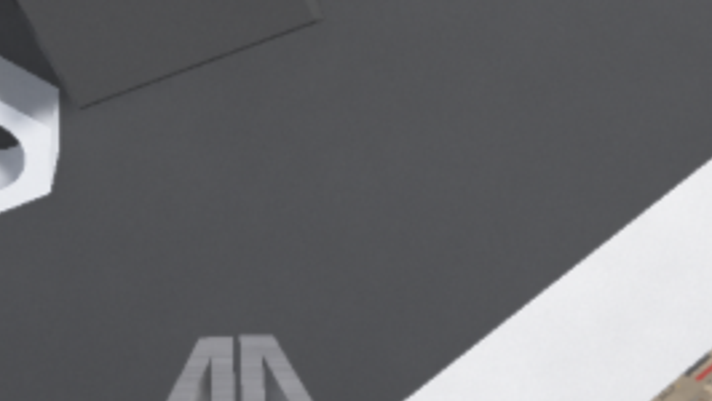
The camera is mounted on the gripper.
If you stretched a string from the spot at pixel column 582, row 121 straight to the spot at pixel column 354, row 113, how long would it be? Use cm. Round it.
approx 5 centimeters

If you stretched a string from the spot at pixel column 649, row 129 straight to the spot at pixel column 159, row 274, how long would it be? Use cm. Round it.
approx 11 centimeters

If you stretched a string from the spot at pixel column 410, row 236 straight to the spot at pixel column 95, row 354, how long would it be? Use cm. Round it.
approx 8 centimeters

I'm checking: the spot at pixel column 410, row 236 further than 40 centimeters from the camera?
nope

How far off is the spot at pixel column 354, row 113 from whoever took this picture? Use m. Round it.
Around 0.21 meters.

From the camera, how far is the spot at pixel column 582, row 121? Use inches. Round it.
About 9 inches.

